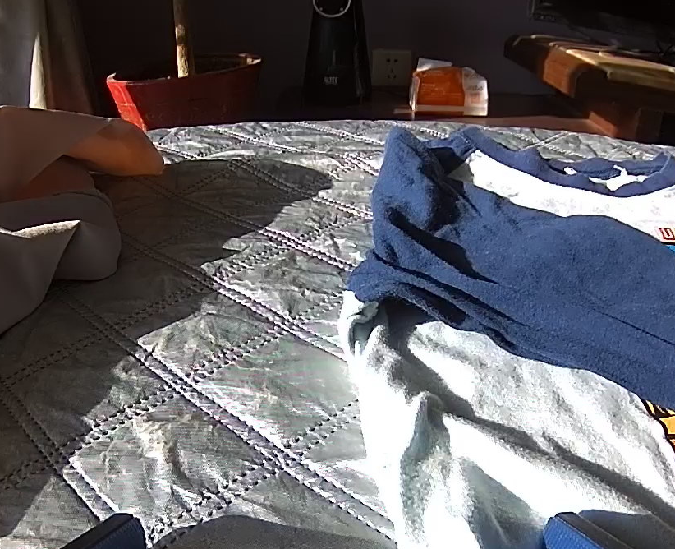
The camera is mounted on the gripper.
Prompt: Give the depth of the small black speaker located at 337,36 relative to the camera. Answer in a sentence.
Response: From where the picture was taken, the small black speaker located at 337,36 is about 1029 millimeters away.

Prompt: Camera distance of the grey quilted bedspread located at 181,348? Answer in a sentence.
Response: The distance between the lens and the grey quilted bedspread located at 181,348 is 219 millimeters.

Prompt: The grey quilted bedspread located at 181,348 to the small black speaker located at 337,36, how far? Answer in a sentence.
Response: The real-world distance between the grey quilted bedspread located at 181,348 and the small black speaker located at 337,36 is approximately 928 millimeters.

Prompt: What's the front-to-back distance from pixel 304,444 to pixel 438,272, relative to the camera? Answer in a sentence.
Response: How much farther pixel 438,272 is than pixel 304,444 from the camera: 69 millimeters.

